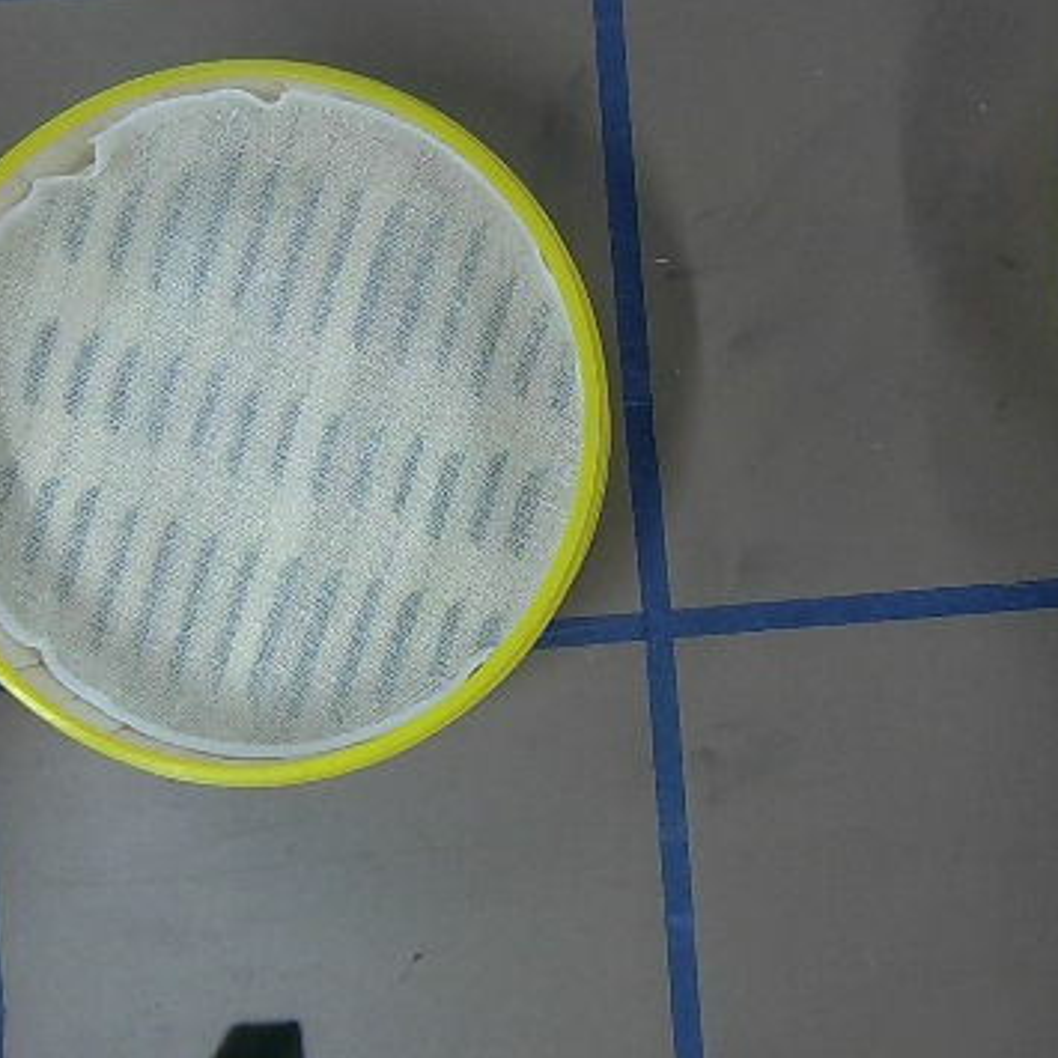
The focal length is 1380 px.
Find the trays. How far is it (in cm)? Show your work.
Pixel: (254, 418)
Edges: (51, 123), (449, 721)
Size in the image = √((449 − 51)² + (721 − 123)²) = 718 px
Actual size ≈ 21.6 cm
Depth = focal length × actual size ÷ size in the image = 1380 × 21.6 ÷ 718 = 41.5 cm
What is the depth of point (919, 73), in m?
0.471
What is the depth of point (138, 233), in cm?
43.2
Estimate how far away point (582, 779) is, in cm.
47.8
